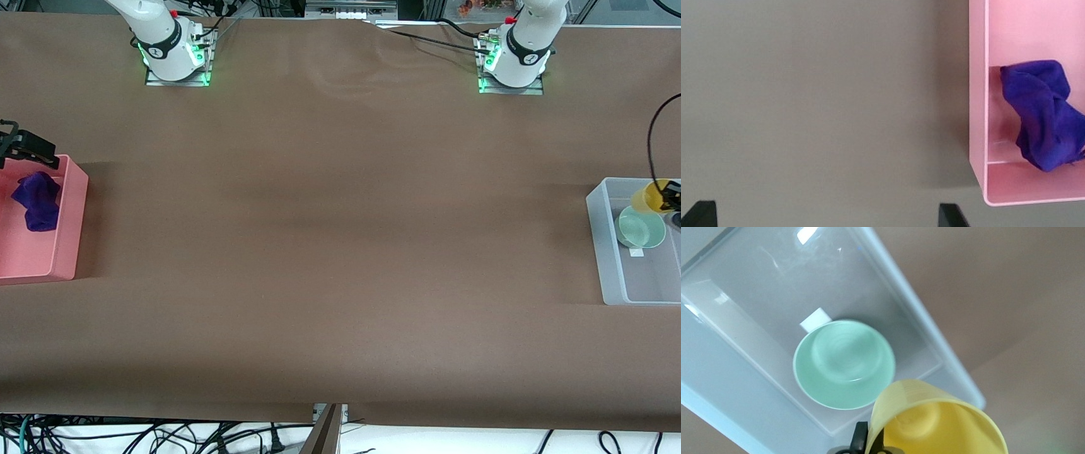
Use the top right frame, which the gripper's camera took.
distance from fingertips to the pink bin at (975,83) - 16 inches
